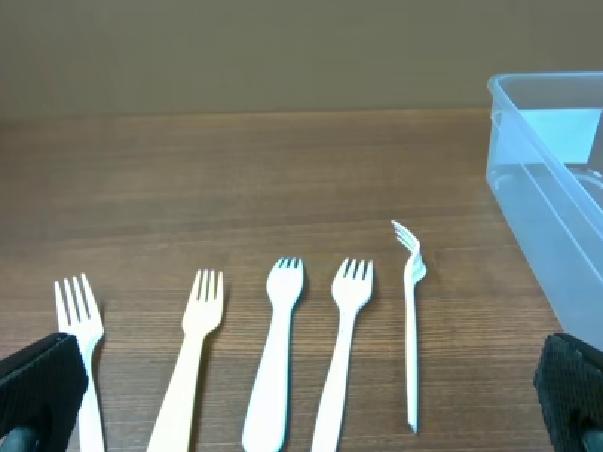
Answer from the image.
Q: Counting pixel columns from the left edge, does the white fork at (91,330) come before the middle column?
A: yes
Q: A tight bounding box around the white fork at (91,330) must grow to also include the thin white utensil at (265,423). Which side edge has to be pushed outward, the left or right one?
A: right
